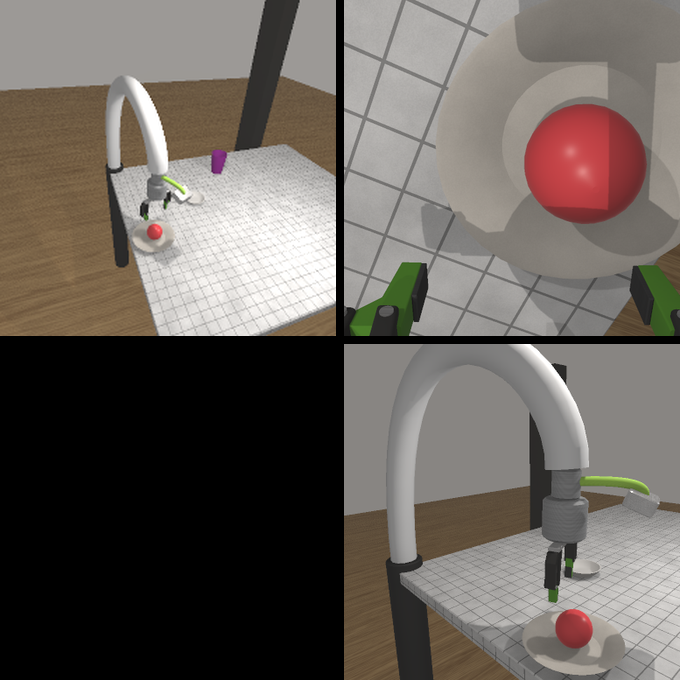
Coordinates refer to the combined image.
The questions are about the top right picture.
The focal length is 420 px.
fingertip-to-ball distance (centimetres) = 5.1
